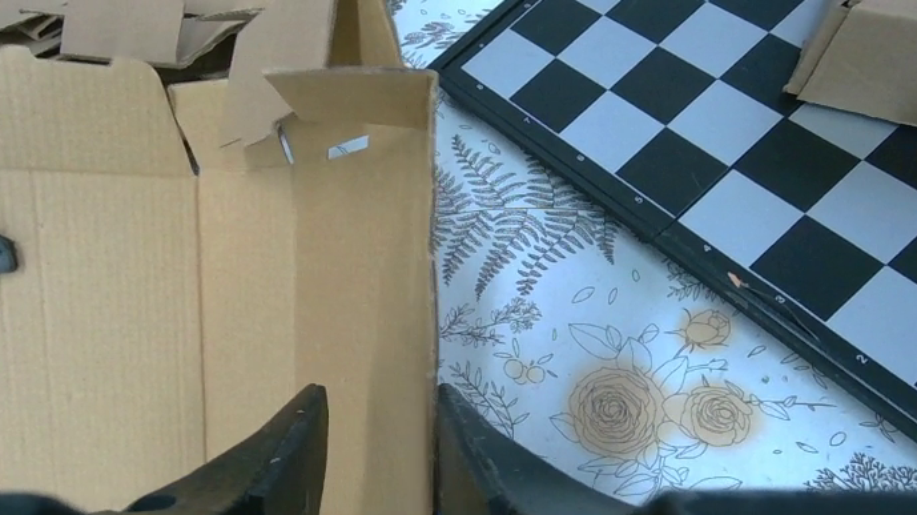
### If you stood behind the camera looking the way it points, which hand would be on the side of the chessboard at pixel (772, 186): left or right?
right

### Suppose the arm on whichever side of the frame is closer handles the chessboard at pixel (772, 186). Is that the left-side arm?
no

